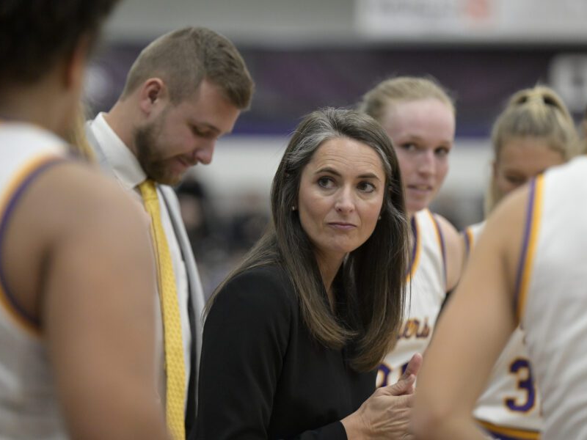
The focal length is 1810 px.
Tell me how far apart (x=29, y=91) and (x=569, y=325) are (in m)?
1.12

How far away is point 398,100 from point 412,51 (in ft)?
60.2

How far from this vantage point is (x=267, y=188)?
85.8ft

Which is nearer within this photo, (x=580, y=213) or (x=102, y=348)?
(x=102, y=348)

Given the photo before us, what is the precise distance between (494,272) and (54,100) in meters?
0.93

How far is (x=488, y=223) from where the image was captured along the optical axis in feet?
11.1

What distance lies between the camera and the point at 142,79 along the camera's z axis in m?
6.47

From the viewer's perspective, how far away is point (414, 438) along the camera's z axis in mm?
3399

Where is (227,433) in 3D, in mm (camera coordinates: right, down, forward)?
(-163, 529, 4497)

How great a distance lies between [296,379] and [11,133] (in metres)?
2.17

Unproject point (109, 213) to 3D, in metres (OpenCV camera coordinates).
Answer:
(-0.27, -0.01, 2.63)

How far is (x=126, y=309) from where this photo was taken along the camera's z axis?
8.64ft

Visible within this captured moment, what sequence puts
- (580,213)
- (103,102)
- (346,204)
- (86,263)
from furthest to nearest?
(103,102), (346,204), (580,213), (86,263)

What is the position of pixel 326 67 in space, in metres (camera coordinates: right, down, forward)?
(0.46, -2.12, 25.11)

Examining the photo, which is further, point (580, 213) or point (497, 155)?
point (497, 155)

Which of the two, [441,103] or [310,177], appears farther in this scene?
[441,103]

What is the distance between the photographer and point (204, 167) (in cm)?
2568

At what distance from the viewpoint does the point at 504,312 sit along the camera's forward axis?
3.32 meters

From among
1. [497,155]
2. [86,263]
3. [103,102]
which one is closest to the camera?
[86,263]

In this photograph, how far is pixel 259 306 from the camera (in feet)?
15.3

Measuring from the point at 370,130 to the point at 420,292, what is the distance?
1.53m

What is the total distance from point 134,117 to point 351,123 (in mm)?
1020

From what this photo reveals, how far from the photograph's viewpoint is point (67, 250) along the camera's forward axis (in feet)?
8.38
